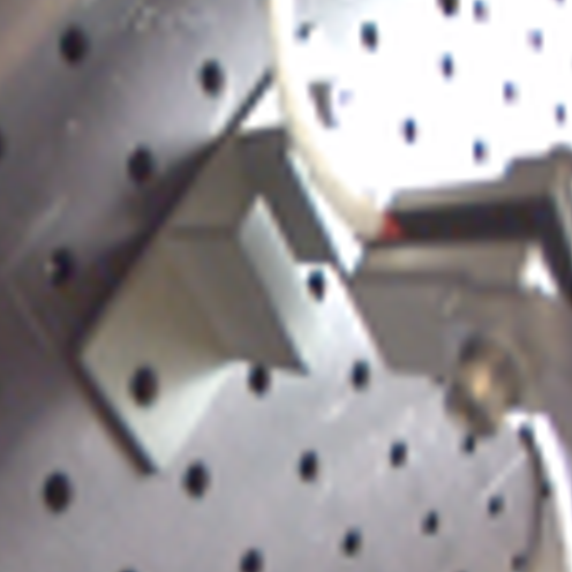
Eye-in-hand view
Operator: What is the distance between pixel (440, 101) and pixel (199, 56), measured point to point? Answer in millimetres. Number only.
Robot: 87
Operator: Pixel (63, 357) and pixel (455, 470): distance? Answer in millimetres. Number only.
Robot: 133
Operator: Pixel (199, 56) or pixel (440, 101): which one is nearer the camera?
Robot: pixel (199, 56)
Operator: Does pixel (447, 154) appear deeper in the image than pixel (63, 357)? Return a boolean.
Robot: true
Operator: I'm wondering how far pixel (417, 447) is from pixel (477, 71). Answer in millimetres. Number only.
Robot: 91
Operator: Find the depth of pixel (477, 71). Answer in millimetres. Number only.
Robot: 244
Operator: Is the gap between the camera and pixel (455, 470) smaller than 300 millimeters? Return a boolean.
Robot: true
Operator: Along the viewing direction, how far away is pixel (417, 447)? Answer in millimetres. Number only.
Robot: 227
